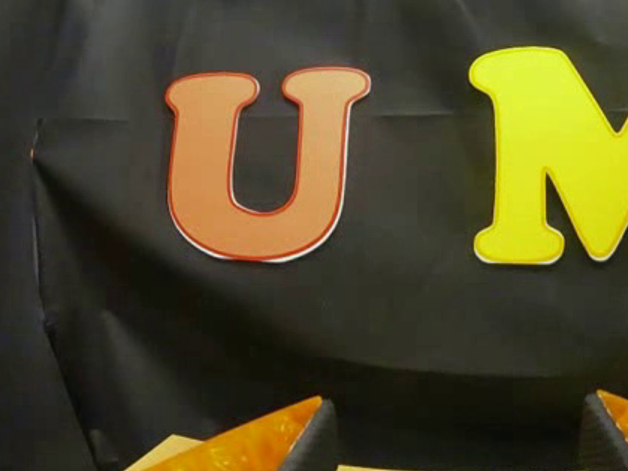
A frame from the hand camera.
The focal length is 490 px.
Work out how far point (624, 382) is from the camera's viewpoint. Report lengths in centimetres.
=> approximately 46.0 cm
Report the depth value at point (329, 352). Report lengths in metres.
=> approximately 0.580 m
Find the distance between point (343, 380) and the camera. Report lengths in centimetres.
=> approximately 58.2 cm
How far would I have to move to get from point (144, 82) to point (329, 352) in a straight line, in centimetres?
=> approximately 48.1 cm
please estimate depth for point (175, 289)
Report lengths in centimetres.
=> approximately 63.9 cm
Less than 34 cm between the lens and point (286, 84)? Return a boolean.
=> false
